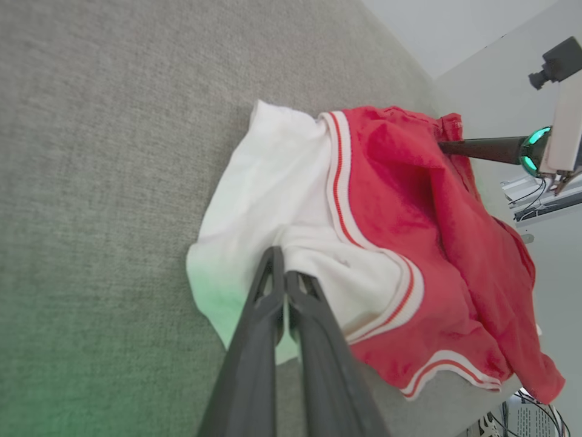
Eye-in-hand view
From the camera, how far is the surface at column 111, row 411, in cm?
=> approx. 9.0 cm
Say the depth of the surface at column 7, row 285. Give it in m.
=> approx. 0.077 m
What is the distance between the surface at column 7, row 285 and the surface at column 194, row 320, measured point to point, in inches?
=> approx. 2.2 in
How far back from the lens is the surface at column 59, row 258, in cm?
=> approx. 8.6 cm
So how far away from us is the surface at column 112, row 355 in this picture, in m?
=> approx. 0.091 m
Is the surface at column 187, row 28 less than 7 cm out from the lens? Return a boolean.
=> false
